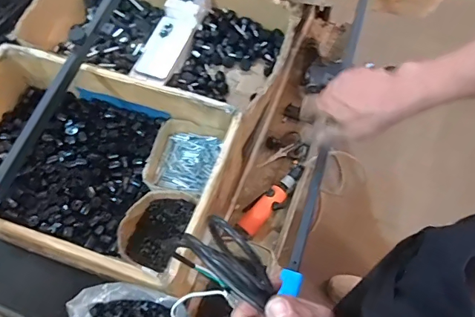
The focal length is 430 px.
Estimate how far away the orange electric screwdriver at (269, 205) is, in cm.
88.8
